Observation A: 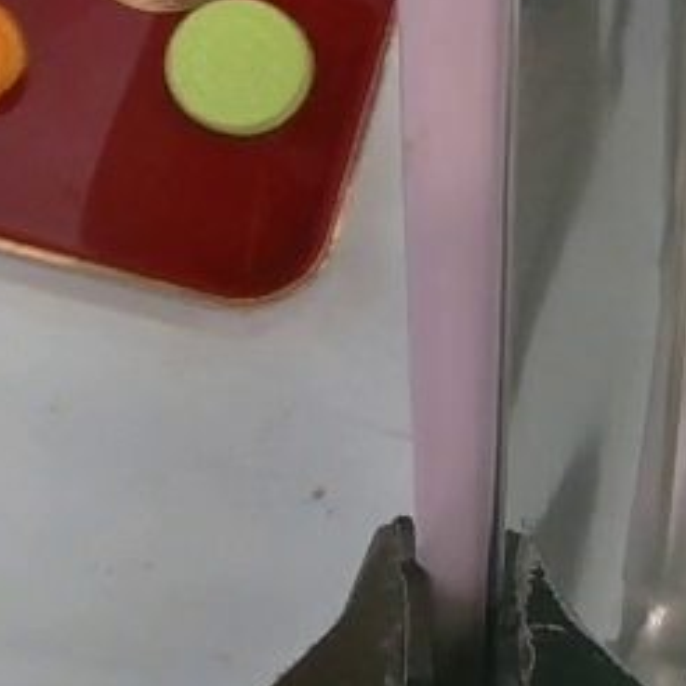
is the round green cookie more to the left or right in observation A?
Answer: Left.
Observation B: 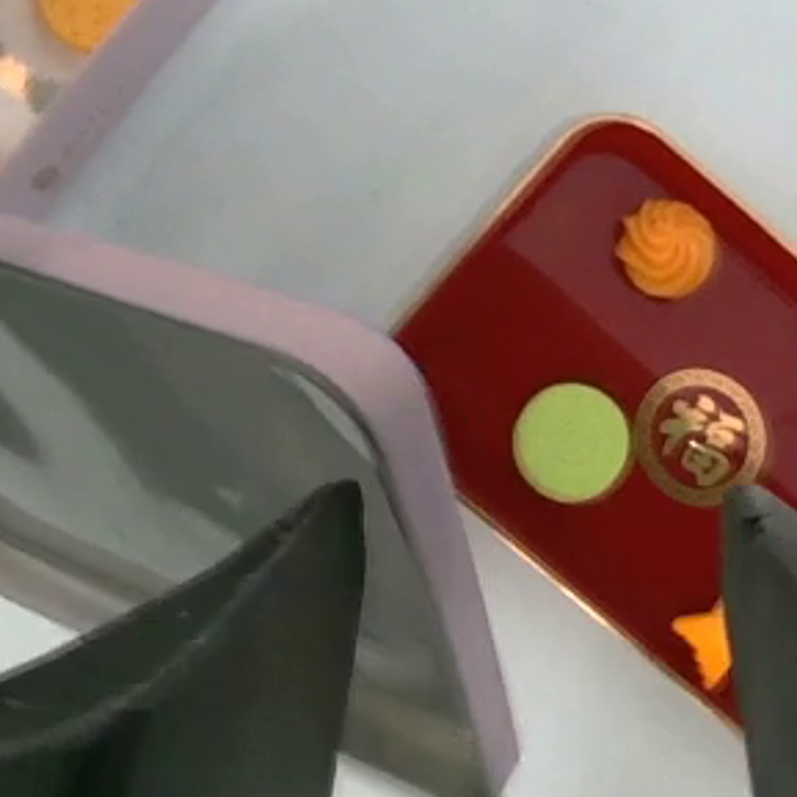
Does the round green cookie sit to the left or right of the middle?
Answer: Right.
